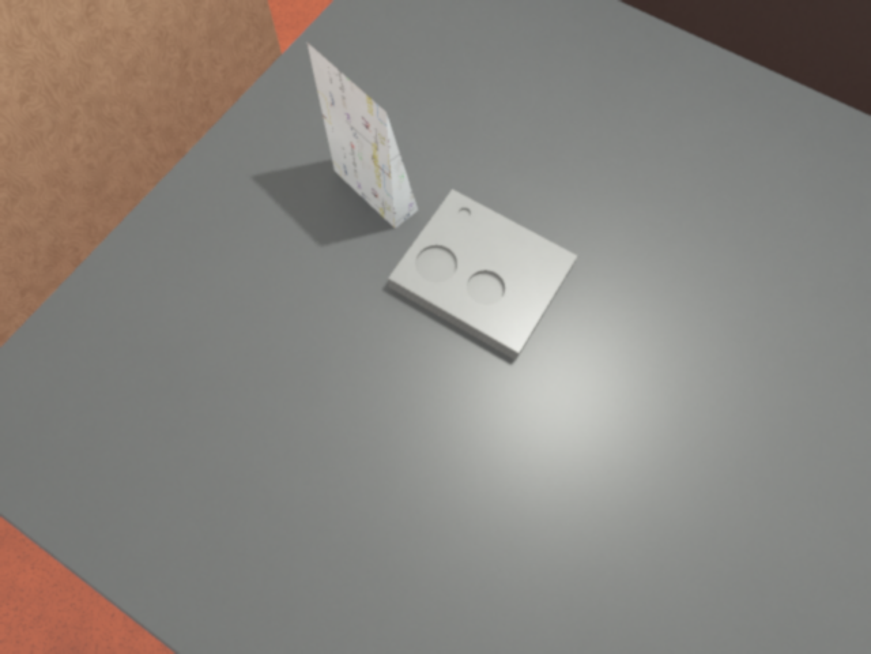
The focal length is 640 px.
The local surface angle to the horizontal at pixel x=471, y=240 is 0 degrees.
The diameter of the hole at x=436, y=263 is 3.0cm.
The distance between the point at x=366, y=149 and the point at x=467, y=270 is 10.7cm.
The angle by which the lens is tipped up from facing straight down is 22 degrees.
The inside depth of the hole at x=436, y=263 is 0.4cm.
